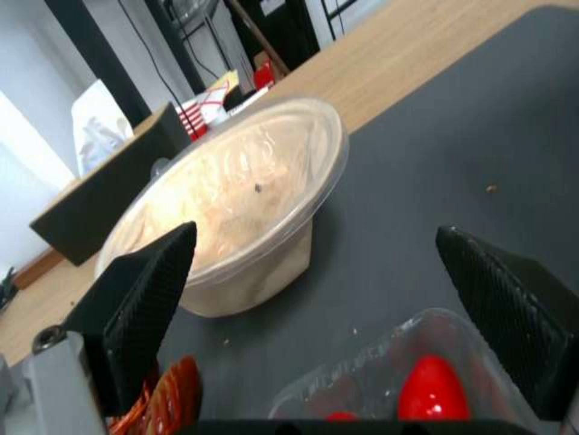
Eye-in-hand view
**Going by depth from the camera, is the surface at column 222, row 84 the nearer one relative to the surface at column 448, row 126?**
no

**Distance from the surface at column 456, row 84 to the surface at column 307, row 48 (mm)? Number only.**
2322

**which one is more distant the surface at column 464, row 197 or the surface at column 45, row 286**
surface at column 45, row 286

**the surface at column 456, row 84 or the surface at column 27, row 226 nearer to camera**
surface at column 456, row 84

